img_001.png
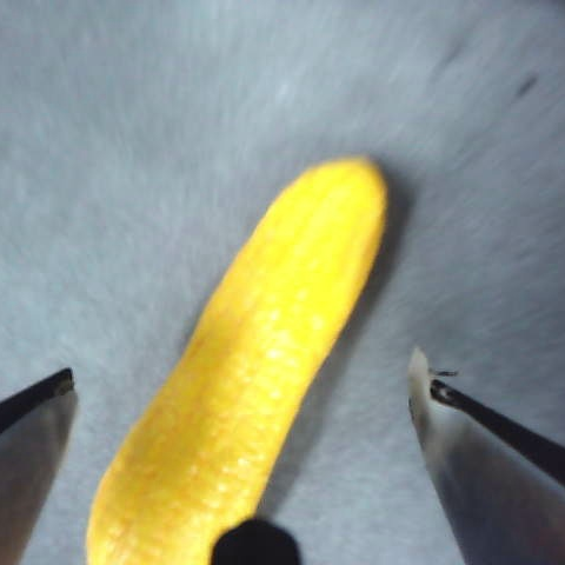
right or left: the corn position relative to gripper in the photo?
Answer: left
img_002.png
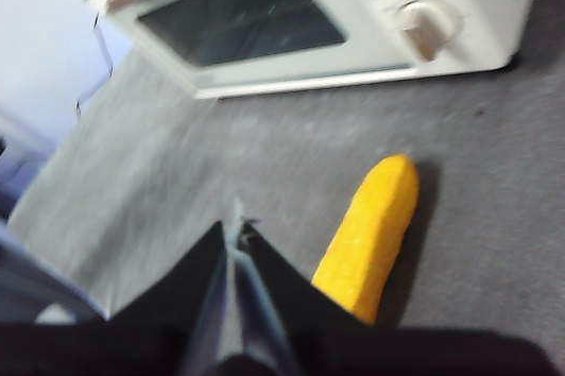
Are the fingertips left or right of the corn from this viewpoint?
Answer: left
